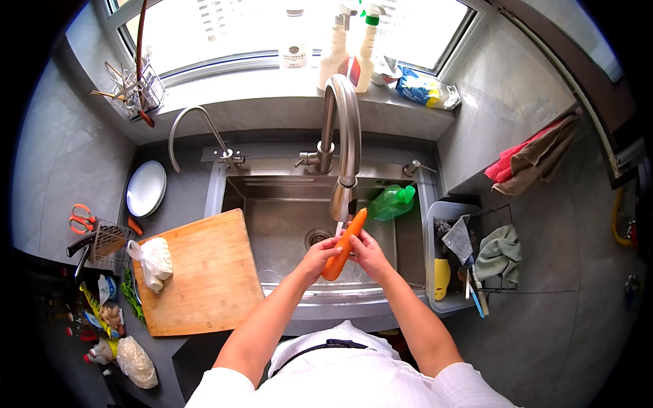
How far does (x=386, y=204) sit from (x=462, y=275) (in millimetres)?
338

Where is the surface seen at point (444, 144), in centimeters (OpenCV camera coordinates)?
(38.8, -23.6, 63.9)

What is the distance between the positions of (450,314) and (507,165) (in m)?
0.477

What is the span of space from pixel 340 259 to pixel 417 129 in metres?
0.483

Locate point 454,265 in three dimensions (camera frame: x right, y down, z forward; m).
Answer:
(0.389, 0.175, 0.582)

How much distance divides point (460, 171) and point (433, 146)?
0.184 metres

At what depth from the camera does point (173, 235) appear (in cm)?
50.6

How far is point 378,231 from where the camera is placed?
108.0cm

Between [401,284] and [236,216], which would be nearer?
[401,284]

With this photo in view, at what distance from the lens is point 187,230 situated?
1.700 feet

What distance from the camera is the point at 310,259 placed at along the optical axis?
17.35 inches

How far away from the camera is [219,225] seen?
0.538 meters

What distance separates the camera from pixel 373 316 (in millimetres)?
544

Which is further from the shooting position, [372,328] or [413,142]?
[413,142]

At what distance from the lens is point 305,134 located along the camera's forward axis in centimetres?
65.6

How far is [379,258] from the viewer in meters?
0.453

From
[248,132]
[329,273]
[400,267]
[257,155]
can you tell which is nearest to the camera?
[329,273]

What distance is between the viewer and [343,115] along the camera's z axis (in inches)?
9.60

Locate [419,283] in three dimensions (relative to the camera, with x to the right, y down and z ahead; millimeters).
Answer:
(276, 233, 611)

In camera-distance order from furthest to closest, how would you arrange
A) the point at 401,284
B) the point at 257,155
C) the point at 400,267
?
the point at 400,267 → the point at 257,155 → the point at 401,284

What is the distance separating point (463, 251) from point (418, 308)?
250 millimetres

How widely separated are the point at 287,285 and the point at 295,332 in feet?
0.722

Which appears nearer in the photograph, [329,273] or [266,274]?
[329,273]
